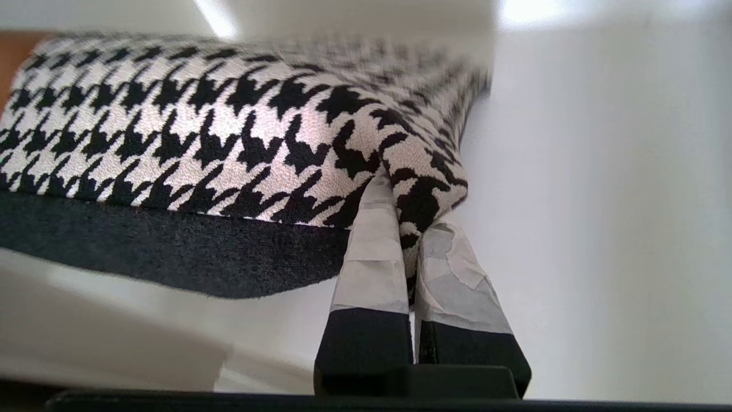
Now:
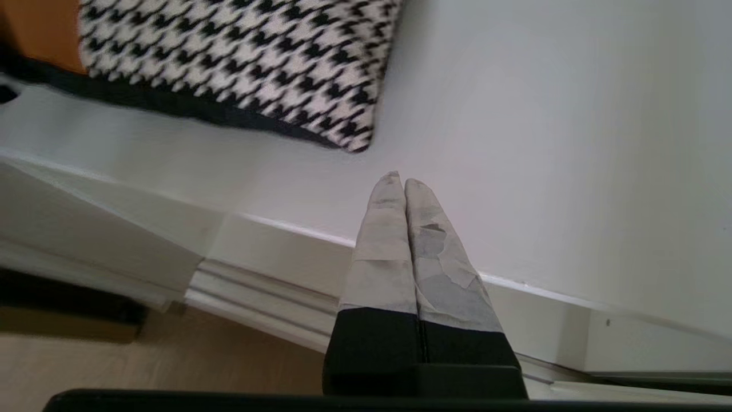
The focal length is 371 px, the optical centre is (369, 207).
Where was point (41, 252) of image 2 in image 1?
[87, 374]
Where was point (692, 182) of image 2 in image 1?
[682, 333]
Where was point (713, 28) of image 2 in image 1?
[681, 178]
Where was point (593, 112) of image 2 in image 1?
[584, 260]
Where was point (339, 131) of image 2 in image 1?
hidden
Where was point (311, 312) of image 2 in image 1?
hidden
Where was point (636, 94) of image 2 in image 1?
[621, 241]
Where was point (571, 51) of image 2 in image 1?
[558, 199]
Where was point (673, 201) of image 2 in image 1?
[667, 352]
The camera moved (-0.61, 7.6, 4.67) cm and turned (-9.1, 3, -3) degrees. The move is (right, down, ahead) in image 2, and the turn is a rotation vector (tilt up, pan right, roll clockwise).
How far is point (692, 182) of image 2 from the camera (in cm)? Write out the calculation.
In image 1: (682, 333)
Lens distortion: small
With the camera's turn undone = (682, 333) rotated by (9.1, -3, 3) degrees = (633, 281)
Shift in y = 281 - 182 = 99 px
Pixels from centre = 281 - 207 = 74 px
Depth = (focal length · move down - pixels from centre · move ahead) / shift = (371 · 7.6 - 74 · 4.67) / 99 = (2819.6 - 345.58) / 99 = 2474.02 / 99 = 25.0 cm
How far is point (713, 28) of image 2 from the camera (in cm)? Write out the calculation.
In image 1: (681, 178)
Lens distortion: small
With the camera's turn undone = (681, 178) rotated by (9.1, -3, 3) degrees = (658, 136)
Shift in y = 136 - 28 = 108 px
Pixels from centre = 136 - 207 = -71 px
Depth = (focal length · move down - pixels from centre · move ahead) / shift = (371 · 7.6 - (-71) · 4.67) / 108 = (2819.6 - (-331.57)) / 108 = 3151.17 / 108 = 29.2 cm
